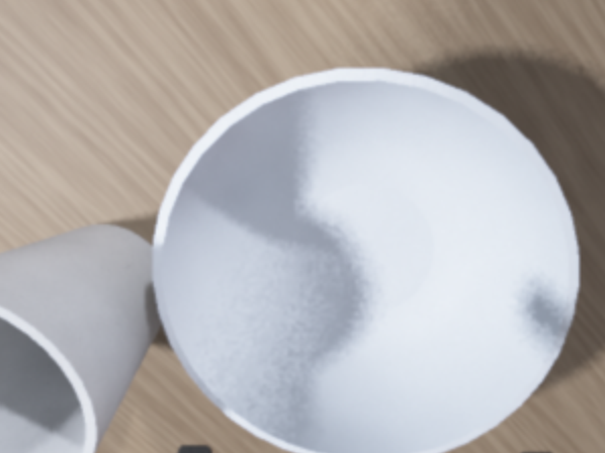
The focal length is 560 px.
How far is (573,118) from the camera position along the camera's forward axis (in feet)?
0.693

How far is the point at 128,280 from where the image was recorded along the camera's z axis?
8.40 inches

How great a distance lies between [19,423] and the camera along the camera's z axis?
0.670ft

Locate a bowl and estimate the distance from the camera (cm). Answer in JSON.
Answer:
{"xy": [365, 265], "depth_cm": 23.4}

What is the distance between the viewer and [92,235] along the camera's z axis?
9.00 inches

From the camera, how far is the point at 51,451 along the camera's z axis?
0.191m
